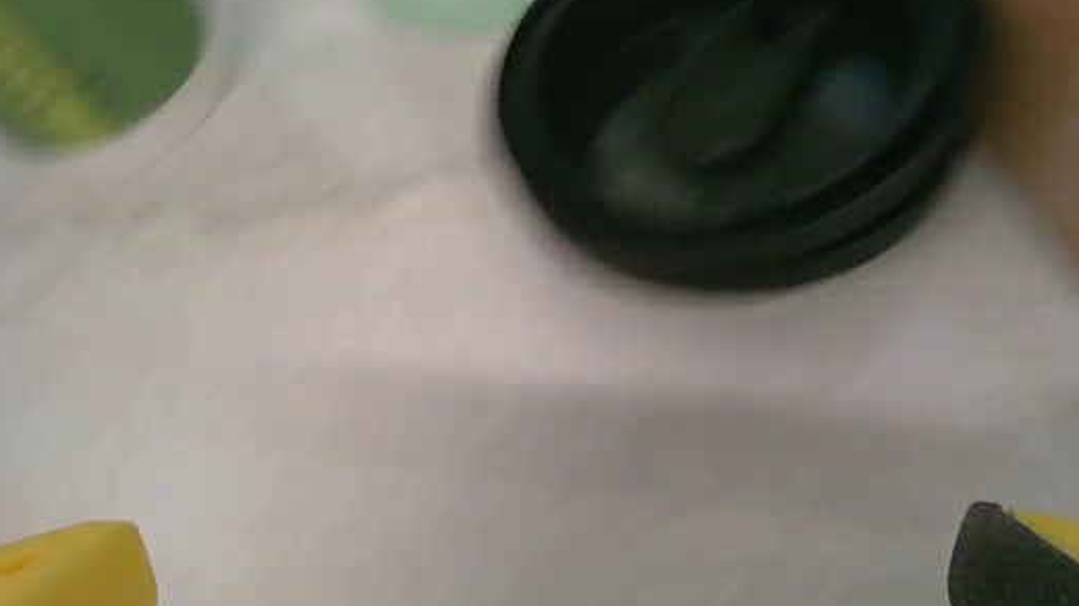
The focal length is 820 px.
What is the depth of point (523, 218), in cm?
18.2
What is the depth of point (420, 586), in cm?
14.3
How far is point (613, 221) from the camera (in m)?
0.144
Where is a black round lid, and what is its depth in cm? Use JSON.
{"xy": [741, 90], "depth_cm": 16.4}
